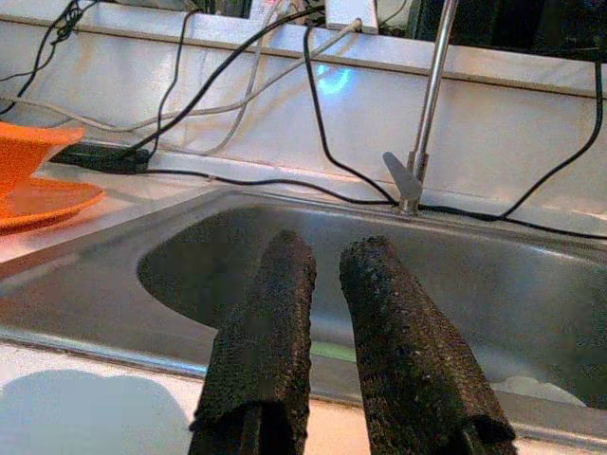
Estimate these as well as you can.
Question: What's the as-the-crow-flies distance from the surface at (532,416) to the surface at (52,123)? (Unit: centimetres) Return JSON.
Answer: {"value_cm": 70.5}

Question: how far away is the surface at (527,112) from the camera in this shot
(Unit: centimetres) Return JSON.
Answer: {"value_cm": 54.0}

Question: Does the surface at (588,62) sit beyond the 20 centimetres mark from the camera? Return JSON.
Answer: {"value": true}

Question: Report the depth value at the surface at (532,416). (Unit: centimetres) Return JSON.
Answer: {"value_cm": 12.9}

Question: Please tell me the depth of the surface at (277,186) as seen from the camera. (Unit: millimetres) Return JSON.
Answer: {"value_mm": 578}

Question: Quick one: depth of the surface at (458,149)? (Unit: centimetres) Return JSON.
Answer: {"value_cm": 56.1}

